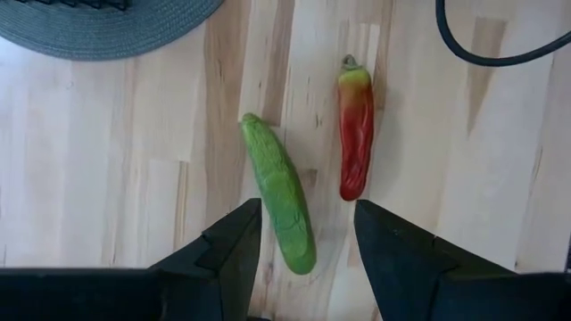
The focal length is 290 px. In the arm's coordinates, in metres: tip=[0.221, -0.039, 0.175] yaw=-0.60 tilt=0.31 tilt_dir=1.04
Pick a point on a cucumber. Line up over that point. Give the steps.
Cucumber: at (278, 191)
Going straight down, the gripper lands at: (302, 173)
Error right in the picture ~ -0.022 m
Error up in the picture ~ -0.014 m
Picture right, in the arm's axes = (cos(yaw), sin(yaw)) = (cos(-0.60), sin(-0.60)) = (0.825, -0.565)
Picture up, in the arm's axes = (-sin(yaw), cos(yaw)) = (0.565, 0.825)
Move = error right * picture right + error up * picture up = -0.022 * (0.825, -0.565) + (-0.014) * (0.565, 0.825) = (-0.026, 0.001) m
Target = tip + move = (0.221, -0.039) + (-0.026, 0.001) = (0.195, -0.038) m
Distance to move = sqrt((-0.026)**2 + 0.001**2) = 0.026 m
Already lined up (within 0.02 m)? 0.026 >= 0.02, so no
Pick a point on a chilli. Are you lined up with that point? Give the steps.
Chilli: at (354, 127)
Going straight down, the gripper lands at: (302, 173)
Error right in the picture ~ 0.047 m
Error up in the picture ~ 0.046 m
Picture right, in the arm's axes = (cos(yaw), sin(yaw)) = (cos(-0.60), sin(-0.60)) = (0.825, -0.565)
Picture up, in the arm's axes = (-sin(yaw), cos(yaw)) = (0.565, 0.825)
Move = error right * picture right + error up * picture up = 0.047 * (0.825, -0.565) + 0.046 * (0.565, 0.825) = (0.065, 0.011) m
Target = tip + move = (0.221, -0.039) + (0.065, 0.011) = (0.286, -0.028) m
Distance to move = sqrt(0.065**2 + 0.011**2) = 0.066 m
Lined up (within 0.02 m)? 0.066 >= 0.02, so no
